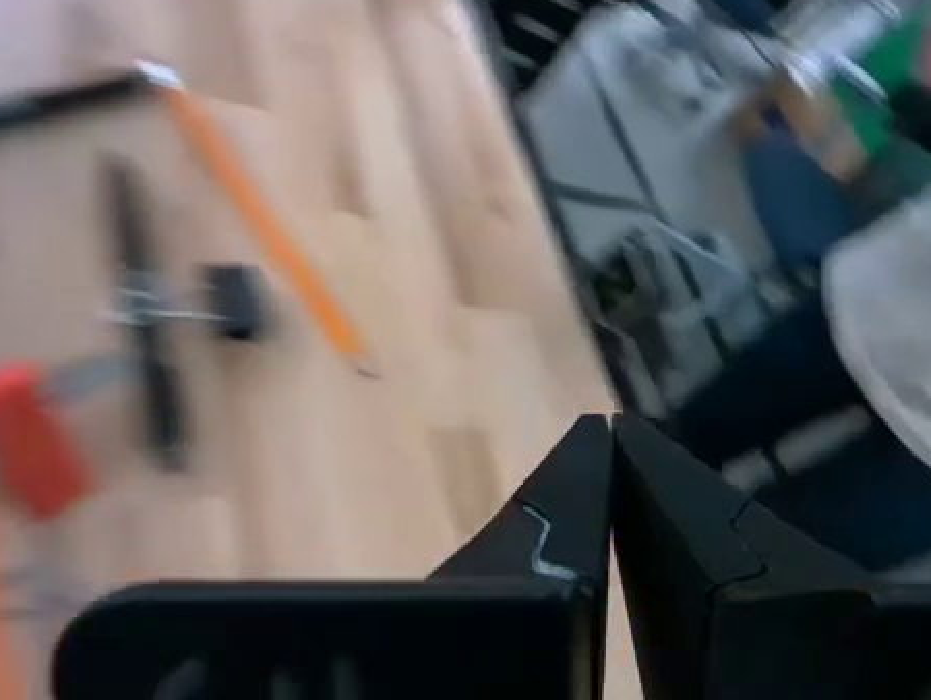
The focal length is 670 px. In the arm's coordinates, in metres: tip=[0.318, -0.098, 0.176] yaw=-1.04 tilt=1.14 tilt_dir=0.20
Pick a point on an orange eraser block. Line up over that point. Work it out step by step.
Orange eraser block: pixel (3, 411)
Going straight down, the gripper lands at: (272, 676)
Offset right in the picture ≈ -0.106 m
Offset up in the picture ≈ 0.055 m
Picture right, in the arm's axes = (cos(yaw), sin(yaw)) = (cos(-1.04), sin(-1.04)) = (0.506, -0.862)
Picture up, in the arm's axes = (-sin(yaw), cos(yaw)) = (0.862, 0.506)
Move = offset right × picture right + offset up × picture up = -0.106 × (0.506, -0.862) + 0.055 × (0.862, 0.506) = (-0.006, 0.119) m
New position = tip + move = (0.318, -0.098) + (-0.006, 0.119) = (0.312, 0.021) m
Distance to move = √((-0.006)² + 0.119²) = 0.119 m
Already lined up (within 0.02 m)? 0.119 ≥ 0.02, so no
